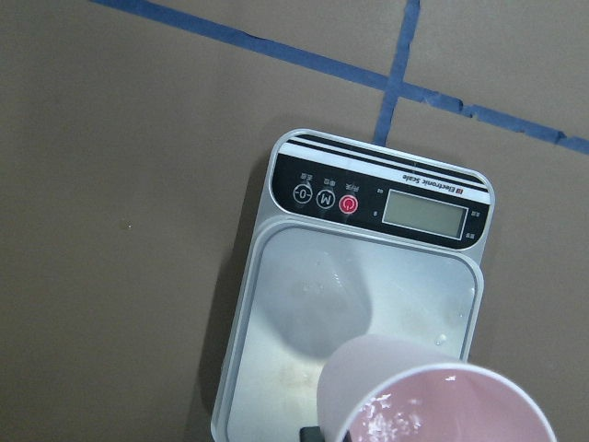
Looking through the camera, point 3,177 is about 25.3 centimetres away.
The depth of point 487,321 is 30.4 centimetres.
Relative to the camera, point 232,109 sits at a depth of 26.7 centimetres.
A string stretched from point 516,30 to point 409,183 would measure 13.3 centimetres.
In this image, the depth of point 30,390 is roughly 26.5 centimetres.
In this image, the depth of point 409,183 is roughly 26.6 centimetres.
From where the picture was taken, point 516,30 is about 28.8 centimetres away.
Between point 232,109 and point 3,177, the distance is 14.2 centimetres.
